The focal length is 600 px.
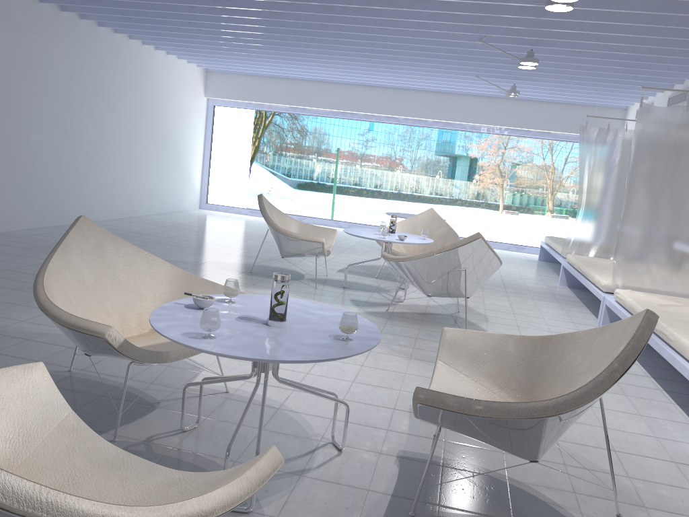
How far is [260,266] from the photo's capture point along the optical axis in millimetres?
6060

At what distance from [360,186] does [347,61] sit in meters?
4.29

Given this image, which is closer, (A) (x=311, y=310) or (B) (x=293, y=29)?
(A) (x=311, y=310)

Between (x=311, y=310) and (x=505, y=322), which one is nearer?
(x=311, y=310)

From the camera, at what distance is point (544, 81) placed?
7.78 m

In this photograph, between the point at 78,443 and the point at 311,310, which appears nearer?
the point at 78,443

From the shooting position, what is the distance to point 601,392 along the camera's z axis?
179 centimetres

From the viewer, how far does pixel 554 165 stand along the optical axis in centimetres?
1125

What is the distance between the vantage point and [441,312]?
4969 mm

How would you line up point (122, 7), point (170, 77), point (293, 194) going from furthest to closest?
point (293, 194)
point (170, 77)
point (122, 7)

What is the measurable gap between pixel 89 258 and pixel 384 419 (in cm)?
152

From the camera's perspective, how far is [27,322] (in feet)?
11.5

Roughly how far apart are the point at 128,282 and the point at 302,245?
2.54 metres

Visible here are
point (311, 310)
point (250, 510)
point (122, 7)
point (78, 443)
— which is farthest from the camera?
point (122, 7)

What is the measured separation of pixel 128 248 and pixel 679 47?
498cm

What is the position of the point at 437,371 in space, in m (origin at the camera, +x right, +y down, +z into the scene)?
(0.38, 0.46, 2.46)

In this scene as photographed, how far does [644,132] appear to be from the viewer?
15.3ft

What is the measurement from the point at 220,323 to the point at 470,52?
18.4 feet

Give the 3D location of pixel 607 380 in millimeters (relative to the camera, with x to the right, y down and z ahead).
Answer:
(799, 372, 1815)

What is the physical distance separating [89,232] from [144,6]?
14.3 ft

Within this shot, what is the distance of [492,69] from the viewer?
23.7 ft

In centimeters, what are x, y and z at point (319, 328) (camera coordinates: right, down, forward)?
(-9, 25, 214)

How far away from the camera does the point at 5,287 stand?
4.22 metres
